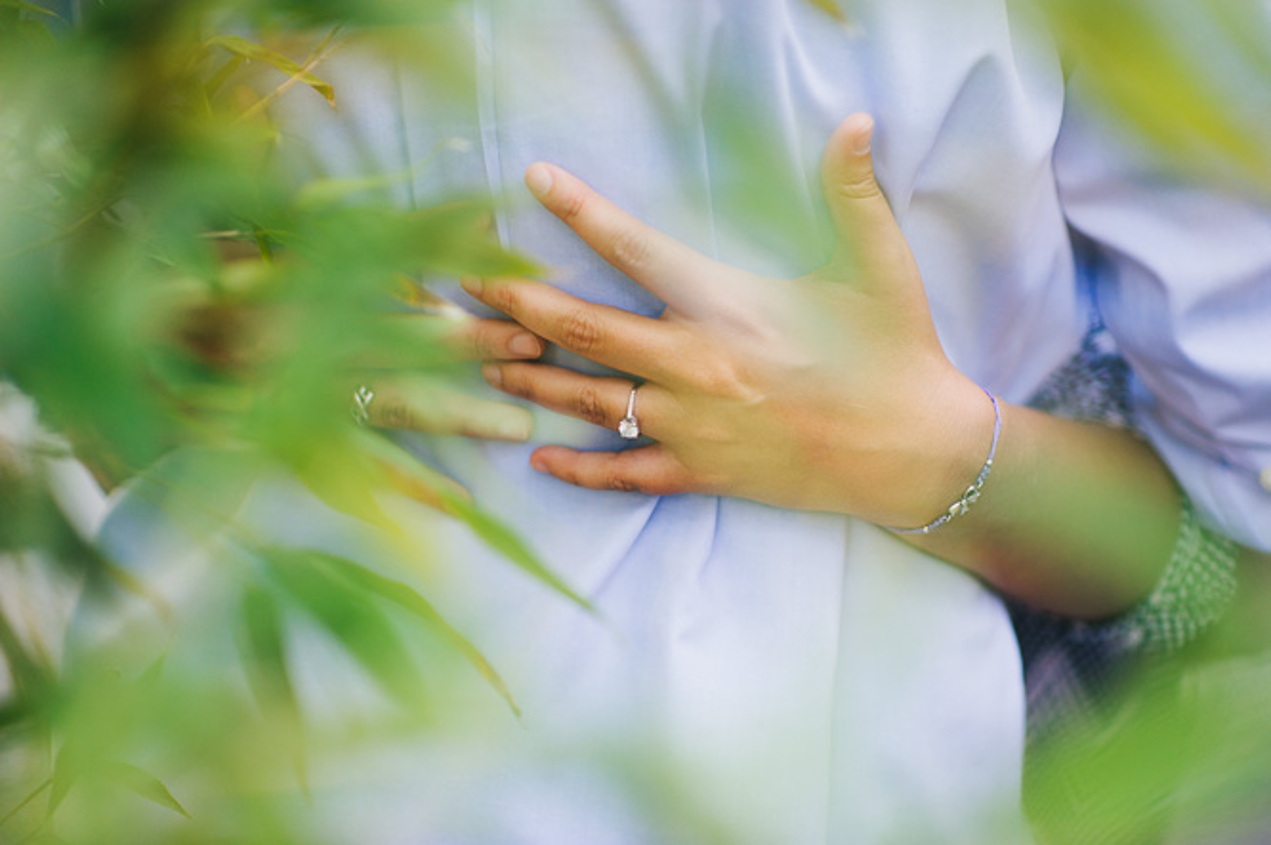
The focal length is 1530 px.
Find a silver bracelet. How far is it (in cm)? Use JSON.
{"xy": [972, 489], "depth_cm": 54.6}
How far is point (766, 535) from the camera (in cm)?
53.6
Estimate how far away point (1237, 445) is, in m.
0.539
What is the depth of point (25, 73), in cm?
29.8
